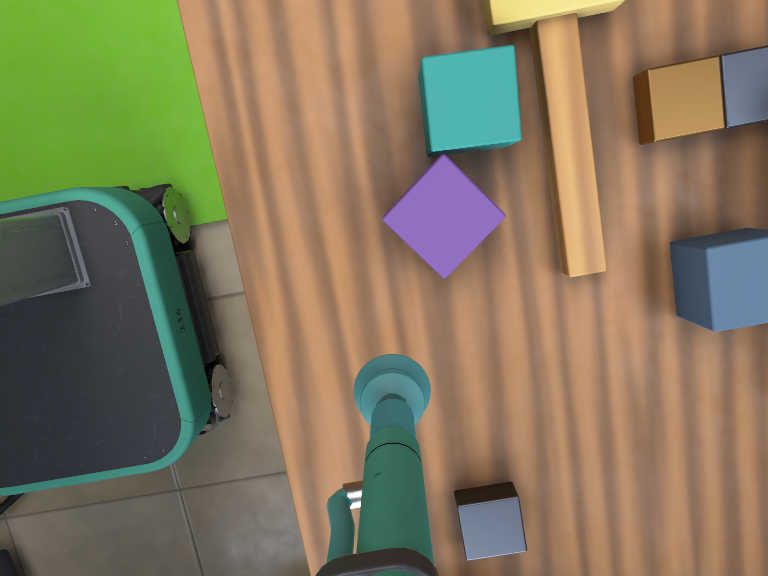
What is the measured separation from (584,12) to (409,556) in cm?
37.7

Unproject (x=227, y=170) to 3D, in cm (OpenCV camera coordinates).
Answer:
(-11.9, -8.9, 40.4)

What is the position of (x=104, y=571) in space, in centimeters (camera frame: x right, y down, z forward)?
(-70.6, 71.6, 134.5)

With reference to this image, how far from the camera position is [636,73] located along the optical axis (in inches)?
15.24

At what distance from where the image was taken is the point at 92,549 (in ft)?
4.379

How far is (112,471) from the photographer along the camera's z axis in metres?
1.015

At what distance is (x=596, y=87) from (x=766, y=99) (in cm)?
11.1

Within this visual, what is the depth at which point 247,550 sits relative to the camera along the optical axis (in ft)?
4.355

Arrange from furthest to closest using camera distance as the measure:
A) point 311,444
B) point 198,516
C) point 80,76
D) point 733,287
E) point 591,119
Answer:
point 198,516, point 80,76, point 311,444, point 591,119, point 733,287

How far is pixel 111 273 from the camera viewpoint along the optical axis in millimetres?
943

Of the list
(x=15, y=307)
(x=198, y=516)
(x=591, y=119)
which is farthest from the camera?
(x=198, y=516)

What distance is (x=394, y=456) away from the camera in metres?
0.153

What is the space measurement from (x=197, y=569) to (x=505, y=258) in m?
1.308

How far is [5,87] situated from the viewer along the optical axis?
1.137m

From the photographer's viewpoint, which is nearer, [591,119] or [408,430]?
[408,430]

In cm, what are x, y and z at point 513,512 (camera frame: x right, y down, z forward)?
(10.3, 17.8, 42.2)

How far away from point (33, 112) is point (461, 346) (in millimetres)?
1168

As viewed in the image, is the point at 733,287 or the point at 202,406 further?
the point at 202,406

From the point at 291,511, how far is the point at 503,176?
115.0 centimetres

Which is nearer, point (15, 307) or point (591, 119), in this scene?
point (591, 119)

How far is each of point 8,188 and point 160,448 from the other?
2.240ft

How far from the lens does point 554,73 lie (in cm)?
36.7

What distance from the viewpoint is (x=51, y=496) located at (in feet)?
4.304
